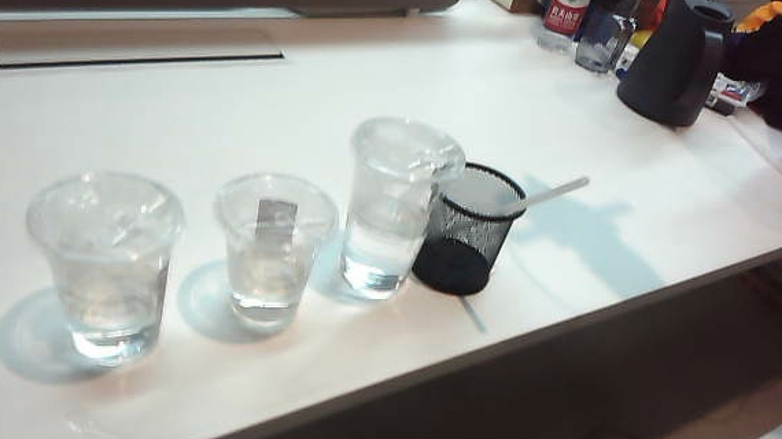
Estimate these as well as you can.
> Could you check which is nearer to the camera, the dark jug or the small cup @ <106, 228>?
The small cup.
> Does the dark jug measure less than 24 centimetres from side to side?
Yes.
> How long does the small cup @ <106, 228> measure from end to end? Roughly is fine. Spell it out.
Fourteen centimetres.
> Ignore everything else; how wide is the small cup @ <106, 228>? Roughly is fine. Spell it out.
Eight centimetres.
